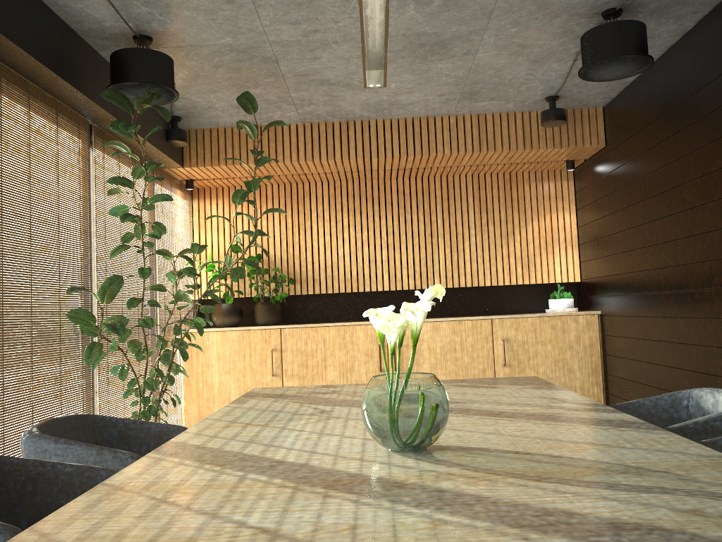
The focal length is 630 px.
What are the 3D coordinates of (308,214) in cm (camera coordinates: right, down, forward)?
(-67, -72, 799)

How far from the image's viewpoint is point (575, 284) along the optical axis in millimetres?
8038

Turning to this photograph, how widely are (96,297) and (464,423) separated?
10.4 ft

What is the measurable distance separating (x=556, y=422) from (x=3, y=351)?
3.30 metres

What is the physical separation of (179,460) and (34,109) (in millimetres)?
3339

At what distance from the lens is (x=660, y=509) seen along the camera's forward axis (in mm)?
1368

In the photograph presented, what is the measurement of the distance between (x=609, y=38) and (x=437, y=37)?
127cm

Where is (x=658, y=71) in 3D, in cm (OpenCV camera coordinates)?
(262, -175, 549)

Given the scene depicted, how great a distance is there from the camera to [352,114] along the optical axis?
6.69 m

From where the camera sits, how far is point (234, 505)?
154cm

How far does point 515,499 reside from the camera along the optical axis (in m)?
1.49

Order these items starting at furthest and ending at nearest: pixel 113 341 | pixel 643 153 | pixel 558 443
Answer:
pixel 643 153
pixel 113 341
pixel 558 443

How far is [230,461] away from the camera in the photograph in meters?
2.01

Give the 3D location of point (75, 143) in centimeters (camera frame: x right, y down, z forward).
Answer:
(-226, -100, 494)

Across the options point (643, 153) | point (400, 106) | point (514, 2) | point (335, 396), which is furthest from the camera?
point (400, 106)

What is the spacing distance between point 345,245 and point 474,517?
665 cm

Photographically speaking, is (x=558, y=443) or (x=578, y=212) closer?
(x=558, y=443)

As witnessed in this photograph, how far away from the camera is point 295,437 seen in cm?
236

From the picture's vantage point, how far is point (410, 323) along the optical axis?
6.77 feet

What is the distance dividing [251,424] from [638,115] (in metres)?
4.99

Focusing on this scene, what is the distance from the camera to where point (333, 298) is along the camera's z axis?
26.6ft

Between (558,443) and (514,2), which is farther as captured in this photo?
(514,2)
